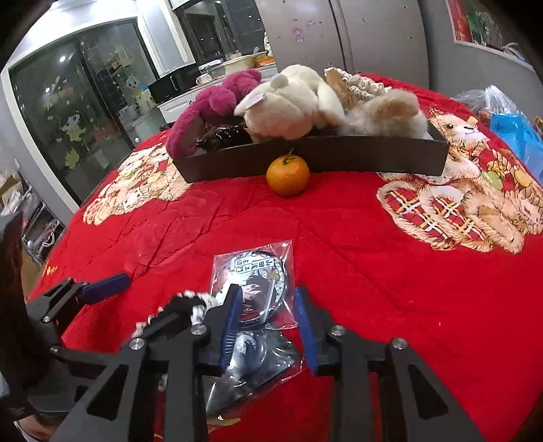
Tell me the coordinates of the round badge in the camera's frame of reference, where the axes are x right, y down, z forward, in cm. (-0.6, 2.3, 13.7)
